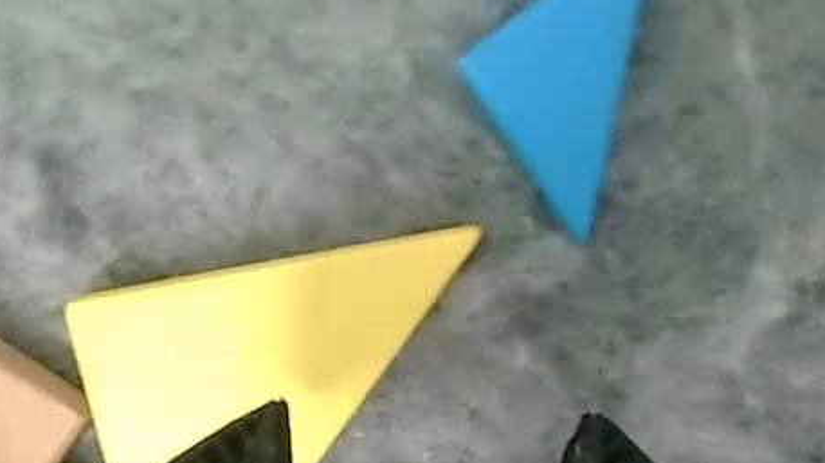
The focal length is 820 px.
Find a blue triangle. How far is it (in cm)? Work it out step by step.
Pixel: (571, 69)
Edges: (473, 44), (624, 79)
Size in pixels = √((624 - 473)² + (79 - 44)²) = 155 px
Real size ≈ 2.3 cm
Distance from the camera = focal length · real size / size in pixels = 820 · 2.3 / 155 = 12.2 cm
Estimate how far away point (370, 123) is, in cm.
13.4
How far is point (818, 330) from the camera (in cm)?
13.4
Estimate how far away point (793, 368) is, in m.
0.135
